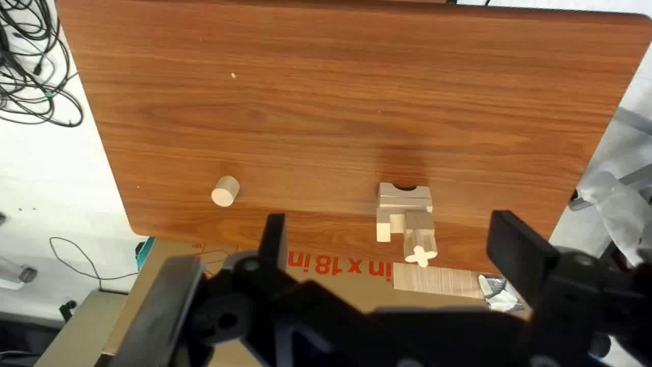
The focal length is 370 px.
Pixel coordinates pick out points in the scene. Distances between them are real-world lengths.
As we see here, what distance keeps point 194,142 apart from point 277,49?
0.161 metres

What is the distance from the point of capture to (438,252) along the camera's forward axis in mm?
526

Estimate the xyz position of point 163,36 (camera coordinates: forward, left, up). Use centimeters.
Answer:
(39.5, 17.3, 15.7)

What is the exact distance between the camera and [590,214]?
1.219m

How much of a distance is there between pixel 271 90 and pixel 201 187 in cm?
17.7

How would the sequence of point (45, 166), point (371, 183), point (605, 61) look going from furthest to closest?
point (45, 166) > point (371, 183) > point (605, 61)

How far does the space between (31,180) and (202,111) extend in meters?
1.412

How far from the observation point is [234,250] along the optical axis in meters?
0.574

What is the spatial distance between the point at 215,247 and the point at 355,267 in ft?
0.714

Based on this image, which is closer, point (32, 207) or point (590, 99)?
point (590, 99)

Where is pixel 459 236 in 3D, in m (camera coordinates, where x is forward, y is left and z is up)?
(0.506, -0.179, -0.069)

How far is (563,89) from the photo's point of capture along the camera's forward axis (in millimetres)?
382

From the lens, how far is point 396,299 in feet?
1.739

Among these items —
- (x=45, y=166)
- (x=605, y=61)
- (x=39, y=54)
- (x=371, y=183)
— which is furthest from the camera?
(x=45, y=166)

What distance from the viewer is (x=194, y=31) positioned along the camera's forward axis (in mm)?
388

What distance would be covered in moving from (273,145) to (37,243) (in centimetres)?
174.0

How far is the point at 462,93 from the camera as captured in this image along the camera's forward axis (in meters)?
0.395

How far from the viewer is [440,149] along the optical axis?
0.435m

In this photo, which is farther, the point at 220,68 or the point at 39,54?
the point at 39,54

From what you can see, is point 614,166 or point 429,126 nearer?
point 429,126

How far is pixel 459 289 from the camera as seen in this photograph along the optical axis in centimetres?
54.1

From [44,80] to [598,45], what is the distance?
4.698ft

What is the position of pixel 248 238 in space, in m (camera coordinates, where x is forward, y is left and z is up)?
(0.552, 0.116, -0.079)
